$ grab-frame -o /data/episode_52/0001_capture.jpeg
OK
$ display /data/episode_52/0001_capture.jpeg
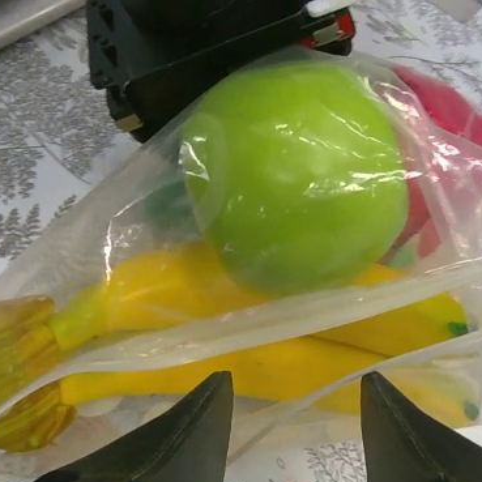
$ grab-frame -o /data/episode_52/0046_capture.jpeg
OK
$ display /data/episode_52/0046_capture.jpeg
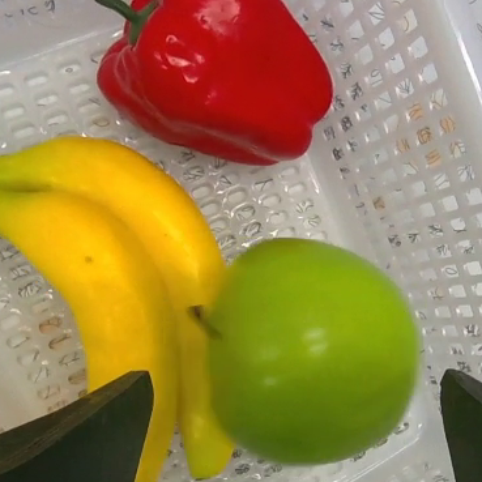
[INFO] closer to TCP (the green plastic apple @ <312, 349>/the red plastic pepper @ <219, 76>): green plastic apple
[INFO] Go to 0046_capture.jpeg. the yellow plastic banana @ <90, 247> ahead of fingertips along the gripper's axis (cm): 6
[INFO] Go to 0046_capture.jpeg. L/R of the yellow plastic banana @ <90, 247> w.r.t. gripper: left
